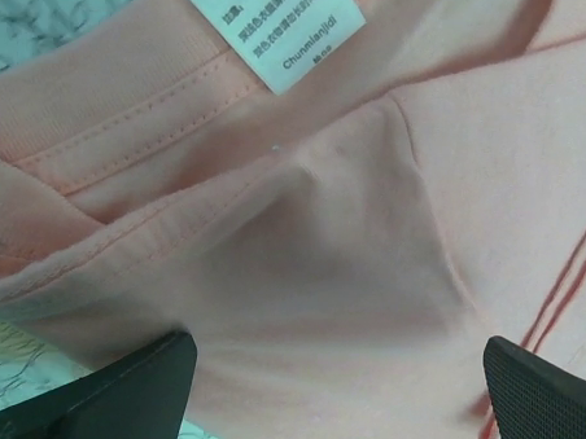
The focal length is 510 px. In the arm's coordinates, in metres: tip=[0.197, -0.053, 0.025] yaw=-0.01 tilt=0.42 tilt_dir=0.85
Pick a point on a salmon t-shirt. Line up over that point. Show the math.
Salmon t-shirt: pixel (523, 161)
Where the gripper would land: (326, 331)
Error right in the image ≈ 0.061 m
Error up in the image ≈ 0.047 m
Image right, in the arm's axes = (cos(yaw), sin(yaw)) = (cos(-0.01), sin(-0.01)) = (1.000, -0.010)
Image up, in the arm's axes = (-sin(yaw), cos(yaw)) = (0.010, 1.000)
Move = error right · image right + error up · image up = 0.061 · (1.000, -0.010) + 0.047 · (0.010, 1.000) = (0.061, 0.046) m
Goal = tip + move = (0.197, -0.053) + (0.061, 0.046) = (0.258, -0.007) m
Length of the move = √(0.061² + 0.046²) = 0.076 m
Already lined up (within 0.02 m)? 0.076 ≥ 0.02, so no
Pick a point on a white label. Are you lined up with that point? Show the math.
White label: pixel (284, 18)
Where the gripper would land: (326, 331)
Error right in the image ≈ -0.008 m
Error up in the image ≈ 0.085 m
Image right, in the arm's axes = (cos(yaw), sin(yaw)) = (cos(-0.01), sin(-0.01)) = (1.000, -0.010)
Image up, in the arm's axes = (-sin(yaw), cos(yaw)) = (0.010, 1.000)
Move = error right · image right + error up · image up = -0.008 · (1.000, -0.010) + 0.085 · (0.010, 1.000) = (-0.007, 0.085) m
Goal = tip + move = (0.197, -0.053) + (-0.007, 0.085) = (0.190, 0.032) m
Length of the move = √((-0.007)² + 0.085²) = 0.085 m
Lined up (within 0.02 m)? 0.085 ≥ 0.02, so no
